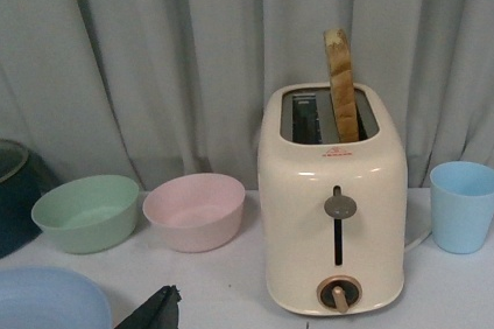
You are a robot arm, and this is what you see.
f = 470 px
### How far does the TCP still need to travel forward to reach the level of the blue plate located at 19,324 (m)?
0.228 meters

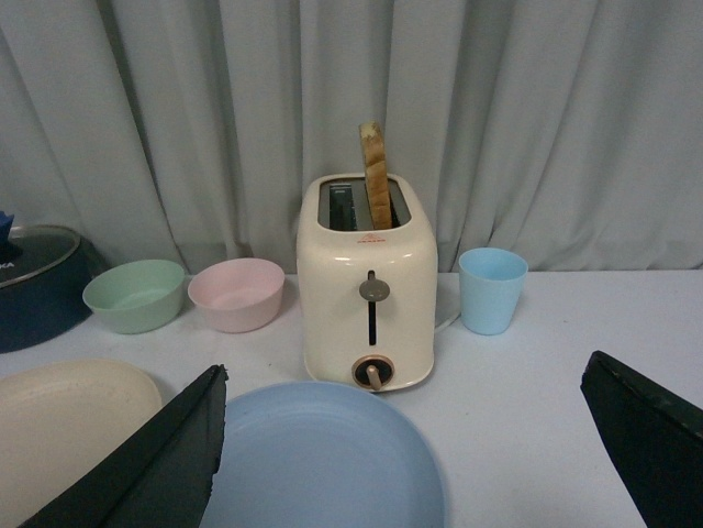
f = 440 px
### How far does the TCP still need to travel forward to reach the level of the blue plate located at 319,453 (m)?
0.169 meters

